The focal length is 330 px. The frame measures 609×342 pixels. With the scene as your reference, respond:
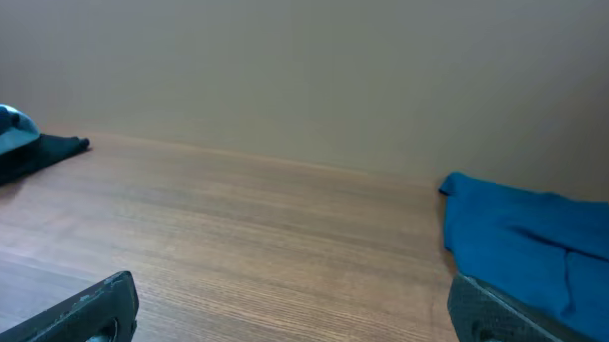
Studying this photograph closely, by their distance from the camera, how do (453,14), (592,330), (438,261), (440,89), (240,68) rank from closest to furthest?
(592,330) < (438,261) < (453,14) < (440,89) < (240,68)

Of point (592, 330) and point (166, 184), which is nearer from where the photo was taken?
point (592, 330)

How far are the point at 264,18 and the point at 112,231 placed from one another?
1.319 ft

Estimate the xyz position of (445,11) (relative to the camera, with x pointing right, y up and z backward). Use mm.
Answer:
(210, 238, -482)

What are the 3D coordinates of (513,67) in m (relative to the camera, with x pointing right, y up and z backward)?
(0.319, 0.158, -0.495)

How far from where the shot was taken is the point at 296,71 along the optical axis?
0.573 m

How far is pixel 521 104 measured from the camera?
516 mm

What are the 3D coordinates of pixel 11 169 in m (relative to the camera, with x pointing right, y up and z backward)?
(-0.473, 0.002, -0.513)

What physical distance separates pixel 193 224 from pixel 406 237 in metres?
0.287

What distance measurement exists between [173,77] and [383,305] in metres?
0.552

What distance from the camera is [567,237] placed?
41.5 centimetres

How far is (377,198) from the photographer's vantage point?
53.1cm

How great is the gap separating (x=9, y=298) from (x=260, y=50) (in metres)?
0.474

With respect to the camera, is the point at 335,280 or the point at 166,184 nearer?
the point at 335,280

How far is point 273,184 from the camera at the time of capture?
552 mm

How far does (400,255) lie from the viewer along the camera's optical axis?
0.405 meters

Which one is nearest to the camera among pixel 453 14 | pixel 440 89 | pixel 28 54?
pixel 453 14

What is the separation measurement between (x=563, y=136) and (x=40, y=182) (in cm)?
84.4

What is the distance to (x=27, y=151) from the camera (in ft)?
1.830

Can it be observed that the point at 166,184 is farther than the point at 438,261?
Yes

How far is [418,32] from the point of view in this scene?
0.502 m

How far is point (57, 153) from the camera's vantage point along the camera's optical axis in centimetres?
58.2

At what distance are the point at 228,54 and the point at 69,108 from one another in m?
0.421
